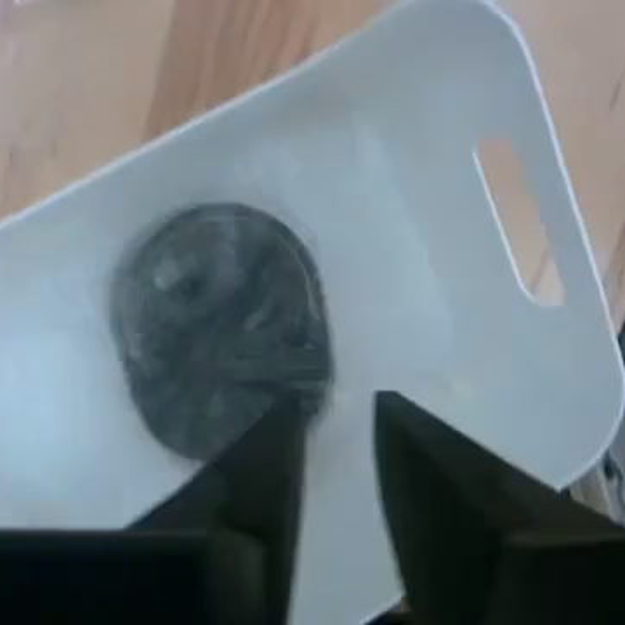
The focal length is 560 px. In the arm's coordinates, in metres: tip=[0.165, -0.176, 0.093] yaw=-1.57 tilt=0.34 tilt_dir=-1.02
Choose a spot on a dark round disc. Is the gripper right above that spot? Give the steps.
Dark round disc: at (221, 330)
Spot straight below the gripper: (238, 321)
Error right in the image ≈ -0.006 m
Error up in the image ≈ -0.004 m
Image right, in the arm's axes = (cos(yaw), sin(yaw)) = (cos(-1.57), sin(-1.57)) = (0.001, -1.000)
Image up, in the arm's axes = (-sin(yaw), cos(yaw)) = (1.000, 0.001)
Move = error right · image right + error up · image up = -0.006 · (0.001, -1.000) + (-0.004) · (1.000, 0.001) = (-0.004, 0.006) m
Goal = tip + move = (0.165, -0.176) + (-0.004, 0.006) = (0.161, -0.170) m
Length of the move = √((-0.004)² + 0.006²) = 0.007 m
Lined up (within 0.02 m)? 0.007 < 0.02, so yes
